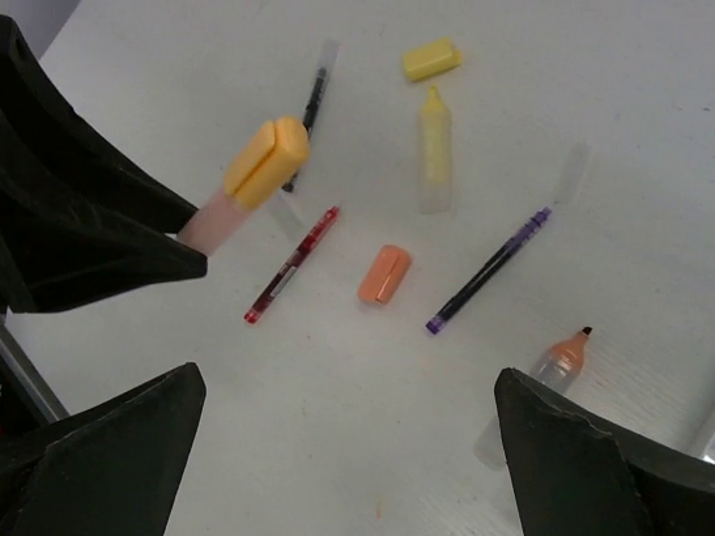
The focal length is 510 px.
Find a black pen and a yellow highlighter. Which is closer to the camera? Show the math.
Black pen: pixel (331, 46), depth ≈ 44.9 cm
Yellow highlighter: pixel (275, 153), depth ≈ 20.8 cm
Compare the depths: 20.8 < 44.9
Closer: yellow highlighter
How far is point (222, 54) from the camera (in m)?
0.49
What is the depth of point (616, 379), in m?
0.31
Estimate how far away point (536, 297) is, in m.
0.34
